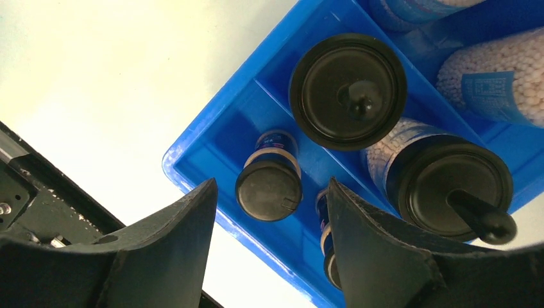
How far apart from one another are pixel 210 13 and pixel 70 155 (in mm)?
211

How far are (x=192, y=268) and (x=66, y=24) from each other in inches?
11.05

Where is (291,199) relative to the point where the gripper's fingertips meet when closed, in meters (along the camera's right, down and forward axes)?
(0.012, 0.011, 0.018)

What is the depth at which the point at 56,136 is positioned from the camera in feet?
0.946

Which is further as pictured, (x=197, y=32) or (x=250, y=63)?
(x=197, y=32)

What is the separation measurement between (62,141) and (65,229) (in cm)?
10.5

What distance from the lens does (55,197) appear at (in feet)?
1.003

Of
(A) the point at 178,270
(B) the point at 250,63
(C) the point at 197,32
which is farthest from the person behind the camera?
(C) the point at 197,32

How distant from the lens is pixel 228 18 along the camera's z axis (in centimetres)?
24.7

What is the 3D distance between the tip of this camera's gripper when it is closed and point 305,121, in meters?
0.040

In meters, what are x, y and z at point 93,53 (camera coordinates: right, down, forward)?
(-0.174, -0.097, 0.263)

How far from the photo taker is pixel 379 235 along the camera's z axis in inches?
3.07

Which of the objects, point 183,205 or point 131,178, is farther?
point 131,178

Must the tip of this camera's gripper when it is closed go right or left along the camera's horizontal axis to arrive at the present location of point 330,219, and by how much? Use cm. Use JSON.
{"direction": "right", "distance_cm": 3.0}

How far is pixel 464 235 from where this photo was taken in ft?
0.525

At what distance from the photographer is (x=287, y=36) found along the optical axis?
16.8cm

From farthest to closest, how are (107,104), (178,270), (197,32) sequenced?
1. (107,104)
2. (197,32)
3. (178,270)

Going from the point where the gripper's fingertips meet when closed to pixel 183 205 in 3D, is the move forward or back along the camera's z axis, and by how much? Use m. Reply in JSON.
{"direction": "back", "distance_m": 0.047}

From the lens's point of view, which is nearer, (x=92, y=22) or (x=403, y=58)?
(x=403, y=58)

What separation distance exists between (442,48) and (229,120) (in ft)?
0.656

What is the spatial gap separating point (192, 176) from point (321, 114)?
0.354 ft

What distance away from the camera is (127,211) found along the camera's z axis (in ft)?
1.004

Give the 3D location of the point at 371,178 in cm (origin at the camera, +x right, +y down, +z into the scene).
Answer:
(7.8, 2.0, 22.3)

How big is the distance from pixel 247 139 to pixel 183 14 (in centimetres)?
12.7

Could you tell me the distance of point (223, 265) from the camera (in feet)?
1.035

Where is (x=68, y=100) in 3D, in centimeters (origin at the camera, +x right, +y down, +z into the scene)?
(-20.8, -5.4, 27.7)

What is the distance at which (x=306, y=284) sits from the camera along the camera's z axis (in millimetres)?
212
